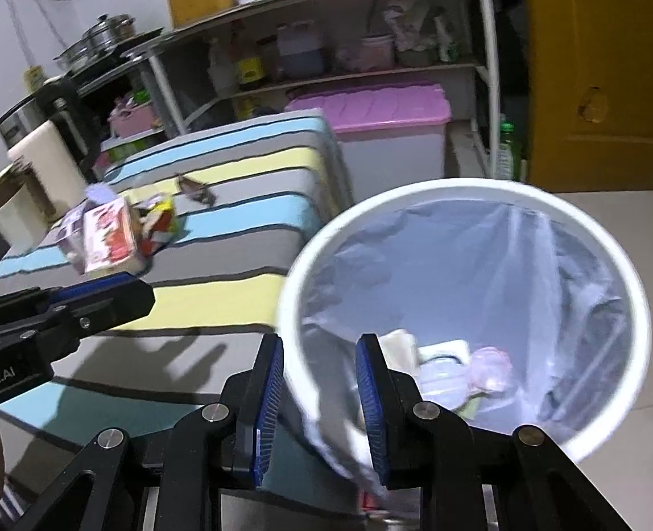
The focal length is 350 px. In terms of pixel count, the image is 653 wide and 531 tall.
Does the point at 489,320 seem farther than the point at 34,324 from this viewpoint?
Yes

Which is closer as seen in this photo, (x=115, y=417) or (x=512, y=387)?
(x=115, y=417)

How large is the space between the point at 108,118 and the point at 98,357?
1336mm

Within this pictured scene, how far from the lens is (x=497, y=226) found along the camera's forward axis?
0.277 metres

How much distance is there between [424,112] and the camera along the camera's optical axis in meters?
0.876

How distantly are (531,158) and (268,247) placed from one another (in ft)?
3.335

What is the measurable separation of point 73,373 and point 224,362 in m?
0.146

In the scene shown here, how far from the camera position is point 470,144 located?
1.321 metres

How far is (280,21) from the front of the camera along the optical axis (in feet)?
3.523

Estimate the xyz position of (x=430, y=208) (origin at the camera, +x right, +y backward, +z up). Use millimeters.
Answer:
(91, -292, 49)

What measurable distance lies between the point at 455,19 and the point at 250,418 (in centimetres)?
136.8

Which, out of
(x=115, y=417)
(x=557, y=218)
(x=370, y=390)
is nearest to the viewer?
(x=370, y=390)

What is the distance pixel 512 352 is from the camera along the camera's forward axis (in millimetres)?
303

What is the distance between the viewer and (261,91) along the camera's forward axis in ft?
3.916

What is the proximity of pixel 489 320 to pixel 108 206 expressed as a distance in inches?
15.28

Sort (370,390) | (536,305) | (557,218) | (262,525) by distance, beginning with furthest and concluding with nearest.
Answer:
(536,305) → (557,218) → (262,525) → (370,390)

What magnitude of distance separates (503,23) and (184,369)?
130.3cm

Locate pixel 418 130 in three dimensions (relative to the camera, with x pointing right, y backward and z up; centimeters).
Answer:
(25.1, -87.7, 36.5)

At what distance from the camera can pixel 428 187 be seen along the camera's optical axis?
0.287 m

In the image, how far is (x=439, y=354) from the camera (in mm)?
328

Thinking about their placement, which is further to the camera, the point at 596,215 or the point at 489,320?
the point at 596,215

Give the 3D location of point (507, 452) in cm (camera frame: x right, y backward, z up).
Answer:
(4.1, -6.4, -4.3)

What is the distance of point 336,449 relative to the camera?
0.151m
